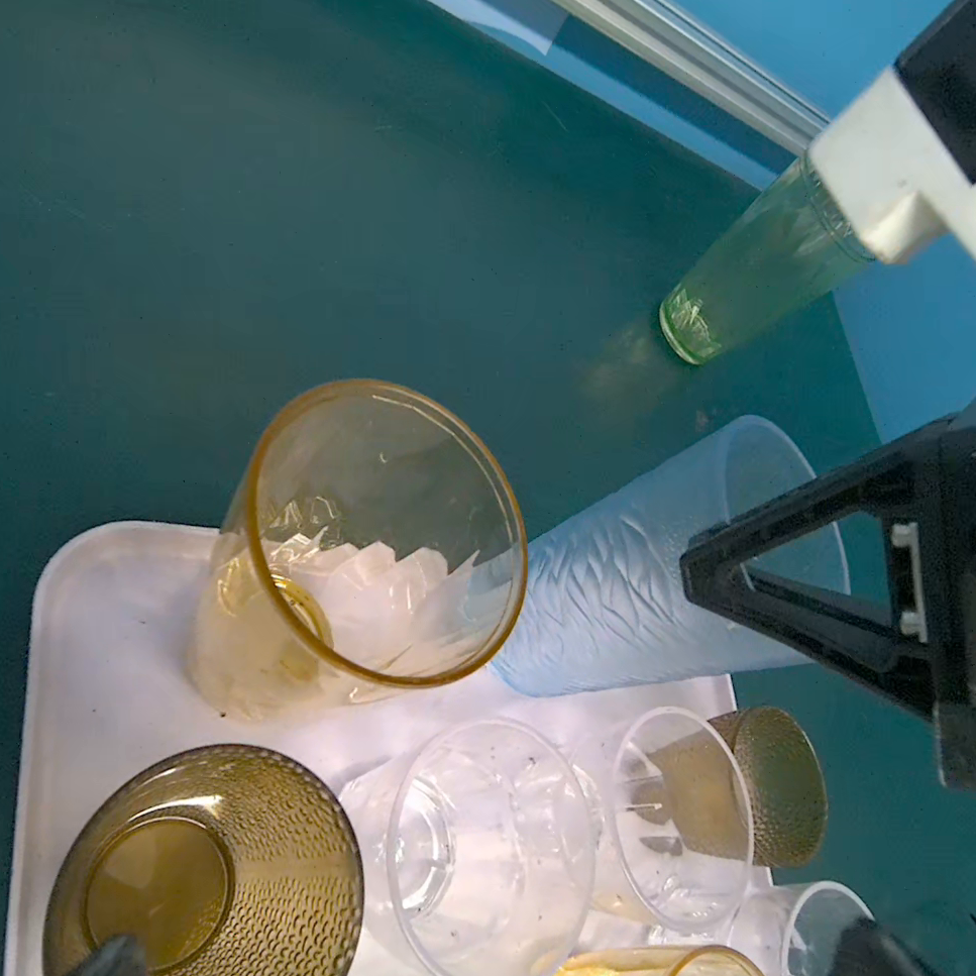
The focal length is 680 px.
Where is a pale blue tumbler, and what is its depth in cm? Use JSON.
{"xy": [608, 624], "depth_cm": 26.6}
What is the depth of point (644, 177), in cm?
59.2
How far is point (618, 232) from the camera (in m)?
0.543
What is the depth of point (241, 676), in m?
0.215
